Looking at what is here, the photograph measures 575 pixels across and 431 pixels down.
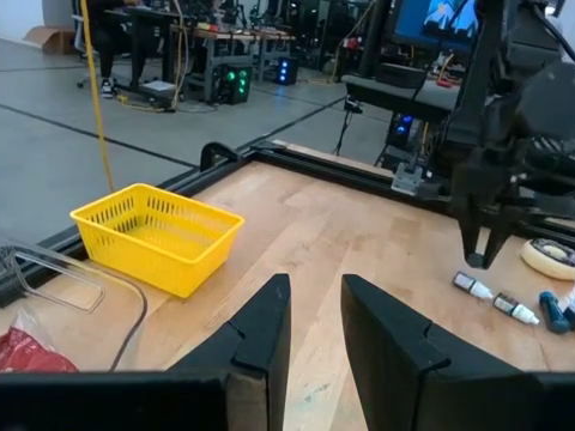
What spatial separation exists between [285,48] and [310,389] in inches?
223.33

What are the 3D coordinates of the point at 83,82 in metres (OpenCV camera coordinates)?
(-2.371, -1.549, 4.435)

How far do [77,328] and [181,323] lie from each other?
0.292 ft

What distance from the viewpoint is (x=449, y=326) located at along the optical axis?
1.395ft

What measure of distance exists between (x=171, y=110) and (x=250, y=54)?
4.486 ft

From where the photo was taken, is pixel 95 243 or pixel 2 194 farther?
pixel 2 194

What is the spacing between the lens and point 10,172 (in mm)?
2295

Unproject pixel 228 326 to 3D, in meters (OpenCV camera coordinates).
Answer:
(-0.011, 0.021, 0.074)

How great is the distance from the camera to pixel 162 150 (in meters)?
3.058

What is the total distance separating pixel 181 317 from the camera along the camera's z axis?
14.43 inches

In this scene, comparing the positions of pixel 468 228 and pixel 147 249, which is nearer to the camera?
pixel 147 249

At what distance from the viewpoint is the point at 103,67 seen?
391.1 centimetres

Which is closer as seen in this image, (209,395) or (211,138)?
(209,395)

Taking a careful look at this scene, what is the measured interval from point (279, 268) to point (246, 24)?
15.857 feet

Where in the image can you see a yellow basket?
(158,237)

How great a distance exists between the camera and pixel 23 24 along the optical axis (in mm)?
5155

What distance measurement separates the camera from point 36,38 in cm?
516.5

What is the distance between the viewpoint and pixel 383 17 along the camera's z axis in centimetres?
108.3
